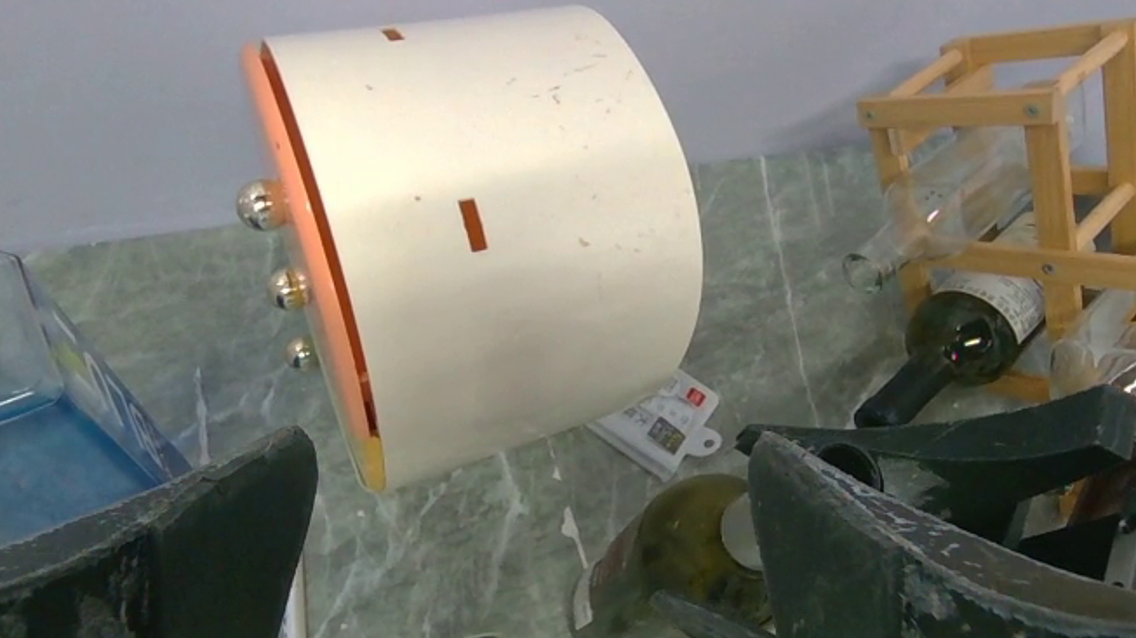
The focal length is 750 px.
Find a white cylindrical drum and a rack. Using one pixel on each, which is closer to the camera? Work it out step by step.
White cylindrical drum: pixel (482, 207), depth: about 31.3 cm
Rack: pixel (902, 115), depth: about 49.5 cm
Compare the depths: 31.3 < 49.5
Answer: white cylindrical drum
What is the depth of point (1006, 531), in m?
0.229
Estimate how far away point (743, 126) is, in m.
0.661
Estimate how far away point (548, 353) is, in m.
0.343
